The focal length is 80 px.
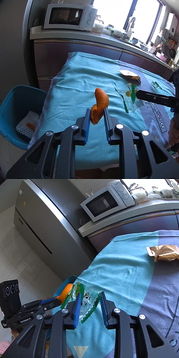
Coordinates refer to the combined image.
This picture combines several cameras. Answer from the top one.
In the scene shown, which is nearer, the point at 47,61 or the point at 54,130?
the point at 54,130

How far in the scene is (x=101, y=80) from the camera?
28.2 centimetres

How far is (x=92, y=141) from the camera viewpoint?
0.450ft

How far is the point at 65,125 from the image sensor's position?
5.82 inches

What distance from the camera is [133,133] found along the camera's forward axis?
0.223 feet

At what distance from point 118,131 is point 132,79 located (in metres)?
0.302

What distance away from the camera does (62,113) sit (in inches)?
6.50

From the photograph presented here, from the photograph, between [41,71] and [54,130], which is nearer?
[54,130]

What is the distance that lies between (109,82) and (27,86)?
298 millimetres

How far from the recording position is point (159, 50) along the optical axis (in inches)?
48.34

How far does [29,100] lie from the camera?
271 mm

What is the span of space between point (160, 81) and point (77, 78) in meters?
0.570

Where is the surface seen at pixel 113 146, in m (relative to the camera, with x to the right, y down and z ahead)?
(0.044, 0.114, 0.135)

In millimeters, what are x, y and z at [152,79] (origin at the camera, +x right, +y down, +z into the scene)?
(381, -60, 413)

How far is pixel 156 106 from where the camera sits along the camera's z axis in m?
0.249

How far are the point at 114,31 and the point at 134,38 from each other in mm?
468

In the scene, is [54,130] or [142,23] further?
[142,23]
